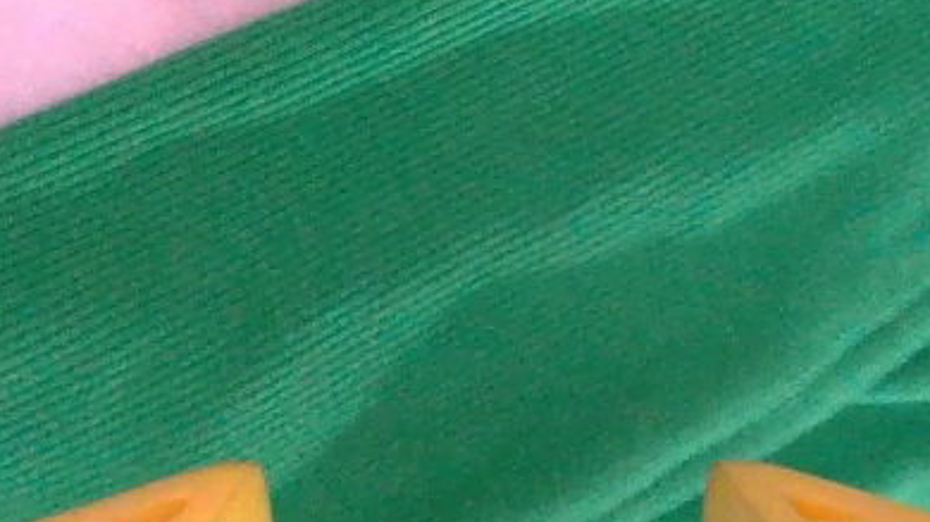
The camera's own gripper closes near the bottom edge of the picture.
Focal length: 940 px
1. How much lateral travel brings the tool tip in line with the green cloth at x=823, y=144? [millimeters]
53 millimeters to the right
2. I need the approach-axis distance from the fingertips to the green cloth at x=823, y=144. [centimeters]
6 centimeters
